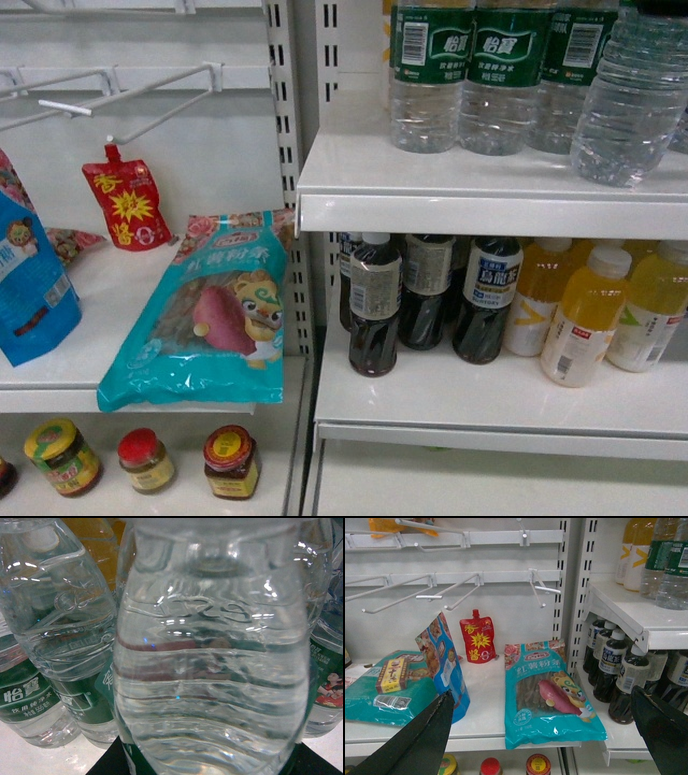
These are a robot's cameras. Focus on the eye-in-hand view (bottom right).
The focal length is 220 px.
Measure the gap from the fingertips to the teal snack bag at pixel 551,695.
about 16.2in
